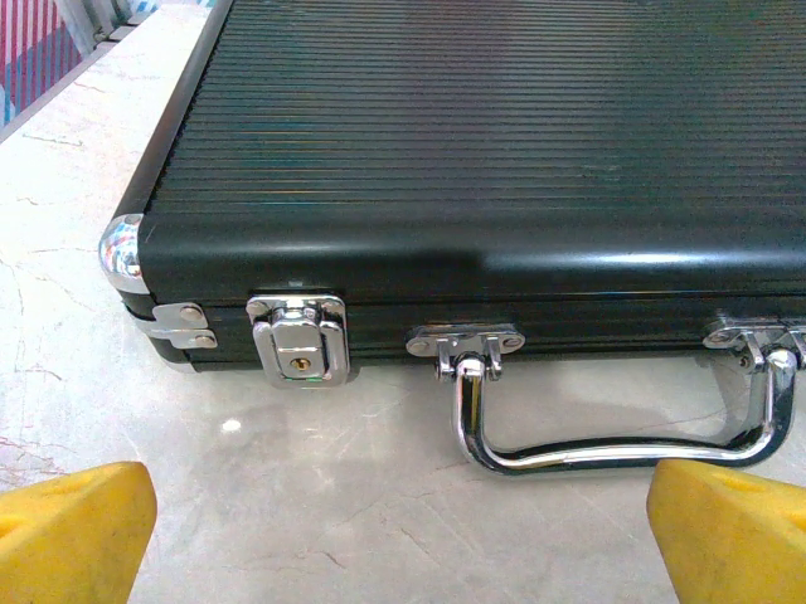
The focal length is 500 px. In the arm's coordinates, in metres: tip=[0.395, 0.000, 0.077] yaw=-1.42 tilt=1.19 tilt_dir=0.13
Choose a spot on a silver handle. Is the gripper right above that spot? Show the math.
Silver handle: pixel (765, 430)
Where the gripper would land: (391, 571)
Offset right in the picture: about 0.113 m
Offset up in the picture: about 0.034 m
Picture right, in the arm's axes = (cos(yaw), sin(yaw)) = (cos(-1.42), sin(-1.42)) = (0.150, -0.989)
Picture up, in the arm's axes = (-sin(yaw), cos(yaw)) = (0.989, 0.150)
Move = offset right * picture right + offset up * picture up = 0.113 * (0.150, -0.989) + 0.034 * (0.989, 0.150) = (0.051, -0.107) m
New position = tip + move = (0.395, 0.000) + (0.051, -0.107) = (0.446, -0.107) m
Distance to move = sqrt(0.051^2 + (-0.107)^2) = 0.119 m
Lined up (within 0.02 m)? 0.119 >= 0.02, so no
